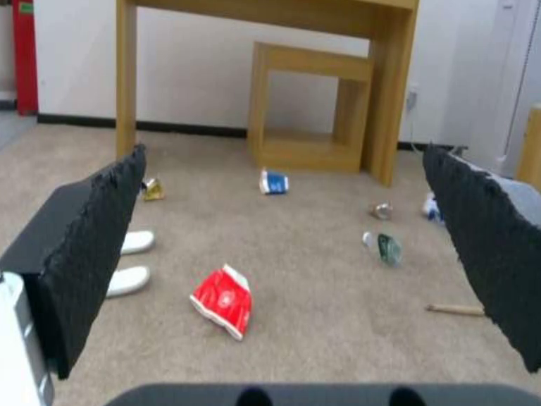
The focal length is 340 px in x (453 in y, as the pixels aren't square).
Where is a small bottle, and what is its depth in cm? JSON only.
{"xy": [386, 247], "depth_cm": 108.9}
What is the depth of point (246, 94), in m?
2.148
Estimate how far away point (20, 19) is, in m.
1.950
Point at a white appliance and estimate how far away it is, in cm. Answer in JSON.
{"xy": [540, 48], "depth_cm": 180.5}
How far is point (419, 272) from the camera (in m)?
1.089
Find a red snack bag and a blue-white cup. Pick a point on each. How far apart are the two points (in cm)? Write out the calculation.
Red snack bag: at (224, 297), depth ≈ 81.8 cm
Blue-white cup: at (274, 182), depth ≈ 148.0 cm
Difference in the image plane ≈ 23.5 cm
Depth difference = 148.0 - 81.8 = 66.2 cm
Distance = √(difference in the image plane² + depth difference²) = √(23.5² + 66.2²) = 70.2 cm
